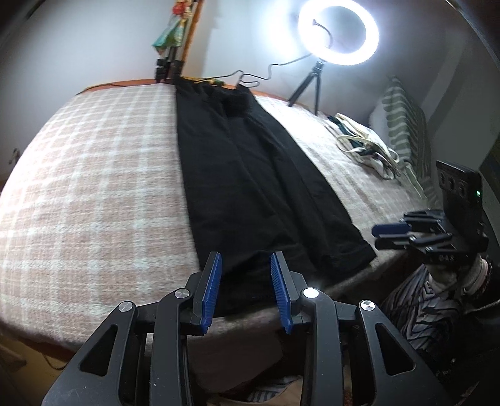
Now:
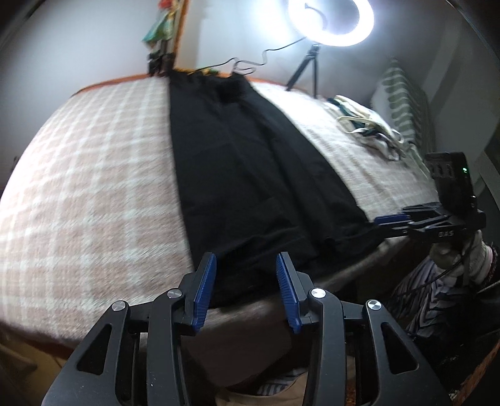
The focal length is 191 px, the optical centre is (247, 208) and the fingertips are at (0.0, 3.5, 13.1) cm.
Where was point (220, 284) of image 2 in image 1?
[227, 295]
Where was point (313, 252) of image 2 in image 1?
[311, 267]
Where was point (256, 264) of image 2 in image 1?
[260, 277]
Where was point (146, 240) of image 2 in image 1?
[155, 250]
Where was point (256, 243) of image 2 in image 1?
[260, 258]
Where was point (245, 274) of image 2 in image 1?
[249, 286]
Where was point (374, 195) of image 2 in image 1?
[368, 214]
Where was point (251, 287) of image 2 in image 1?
[254, 298]
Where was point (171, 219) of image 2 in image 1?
[179, 231]
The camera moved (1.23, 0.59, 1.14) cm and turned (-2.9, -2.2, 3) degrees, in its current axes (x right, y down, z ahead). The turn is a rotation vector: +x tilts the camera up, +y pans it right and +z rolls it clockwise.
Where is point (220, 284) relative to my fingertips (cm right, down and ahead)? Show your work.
Same point in image 1: (227, 295)
Lens distortion: small
Corrected for the turn = (227, 295) rotated by (2.9, 2.2, -3) degrees = (239, 284)
Parallax in x = 239 - 220 = 19 px
Pixels from centre = 239 - 247 = -8 px
Depth = (focal length * move right - pixels from centre * move ahead) / parallax = (191 * 1.23 - (-8) * 1.14) / 19 = (234.93 - (-9.12)) / 19 = 244.05 / 19 = 12.8 cm
Right of the camera ~ -1.9 cm
Down from the camera ~ 5.5 cm
From the fingertips = (right, down, depth) - fingertips = (-1.9, 5.5, 12.8) - (0.0, 3.5, 13.1) = (-1.9, 2.0, -0.3) cm
Between the fingers? no
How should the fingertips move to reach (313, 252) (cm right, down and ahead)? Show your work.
Same point in image 1: (311, 267)
Lens distortion: small
Corrected for the turn = (311, 267) rotated by (2.9, 2.2, -3) degrees = (321, 254)
Parallax in x = 321 - 313 = 8 px, too small to triangulate
Estimated depth ~ 15.8 cm
Right of the camera ~ 5.9 cm
Down from the camera ~ 3.9 cm
From the fingertips = (right, down, depth) - fingertips = (5.9, 3.9, 15.8) - (0.0, 3.5, 13.1) = (5.9, 0.4, 2.7) cm
Between the fingers? no
